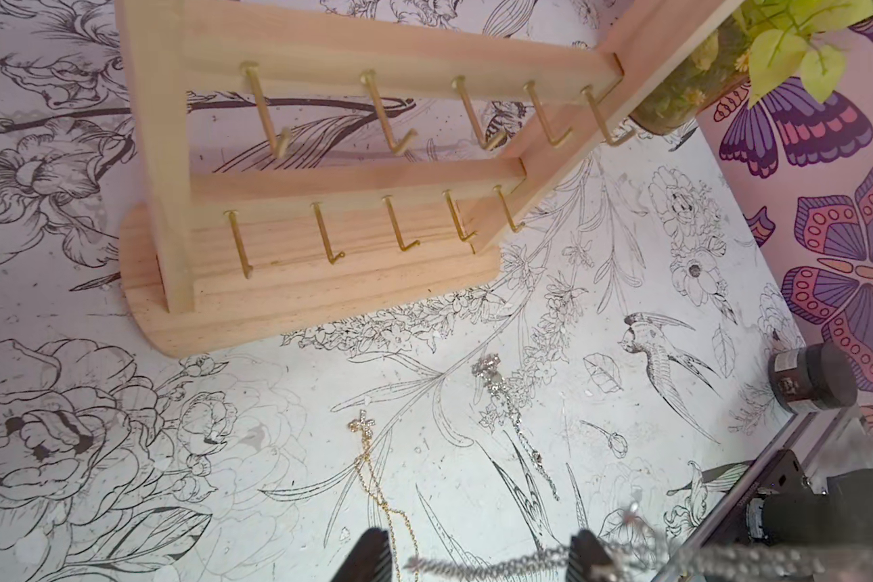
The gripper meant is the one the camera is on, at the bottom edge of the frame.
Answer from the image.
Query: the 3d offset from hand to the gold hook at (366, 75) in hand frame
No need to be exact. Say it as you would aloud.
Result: Four centimetres left; eight centimetres up; twelve centimetres forward
